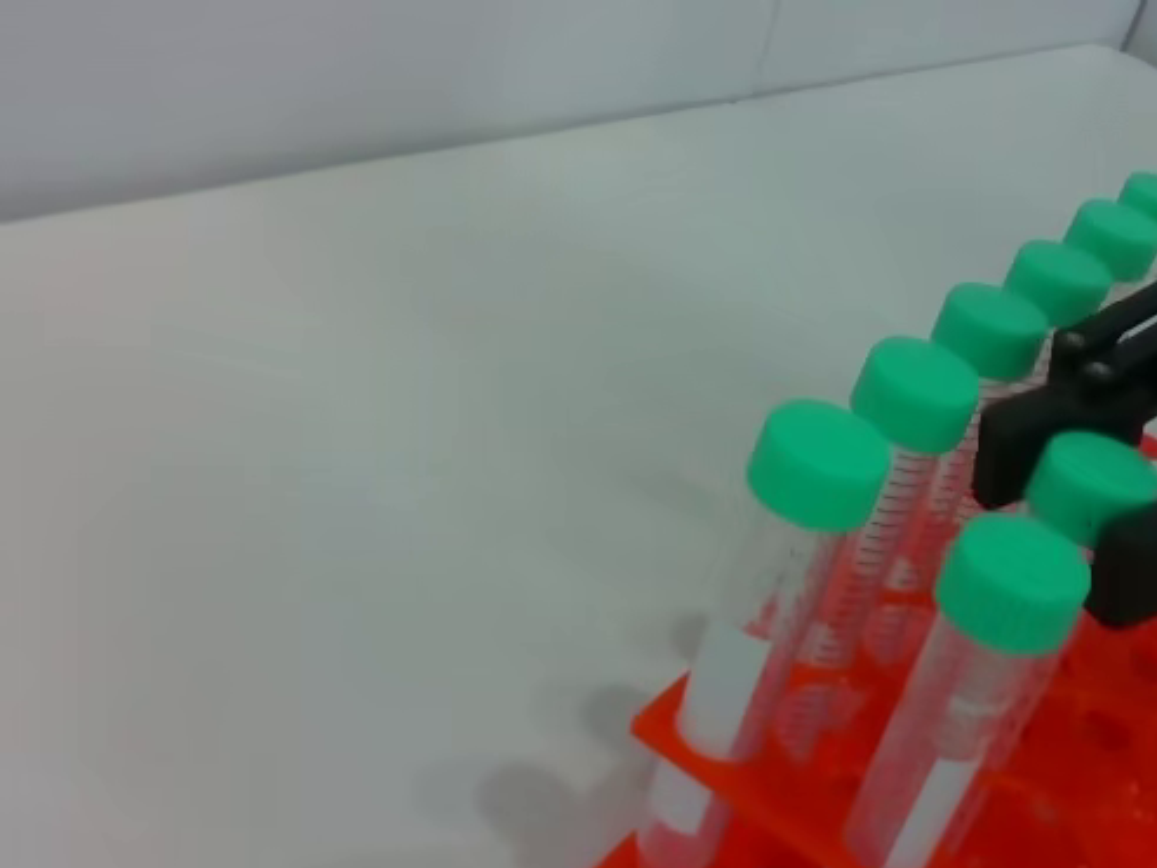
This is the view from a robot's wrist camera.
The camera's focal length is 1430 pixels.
Query: 3.7 cm of clearance, enough for the green cap at <1017, 582>? Return JSON.
Result: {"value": true}
Query: What is the distance between the green cap at <1017, 582> and the test tube at <817, 469>, measured point to point (cm)? Return JSON.
Result: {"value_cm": 3.3}
